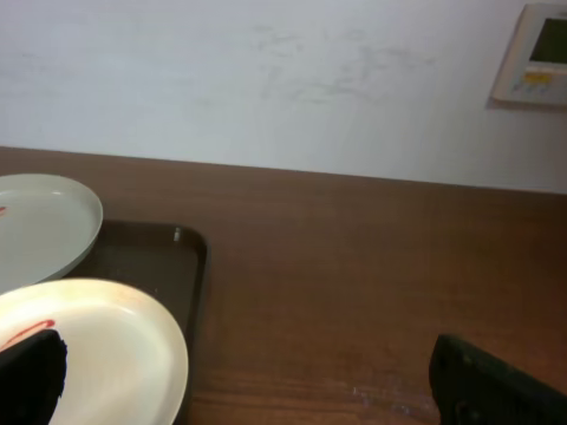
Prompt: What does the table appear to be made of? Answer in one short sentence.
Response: It seems to be made of dark brown wood.

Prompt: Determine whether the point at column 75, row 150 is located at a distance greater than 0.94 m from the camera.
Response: nope

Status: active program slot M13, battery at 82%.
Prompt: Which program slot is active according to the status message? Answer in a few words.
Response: Program slot M13

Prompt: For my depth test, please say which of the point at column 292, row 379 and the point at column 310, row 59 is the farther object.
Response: the point at column 310, row 59

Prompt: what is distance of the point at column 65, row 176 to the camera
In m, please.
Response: 0.514 m

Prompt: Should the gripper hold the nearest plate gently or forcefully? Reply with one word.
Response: Gently

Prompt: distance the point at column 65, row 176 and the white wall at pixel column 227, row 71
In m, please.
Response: 0.275 m

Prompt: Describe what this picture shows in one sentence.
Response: Two white plates with red marks sit at the left, by a dark tray on a brown table, with a pale wall behind and dark gripper fingers at the lower edges.

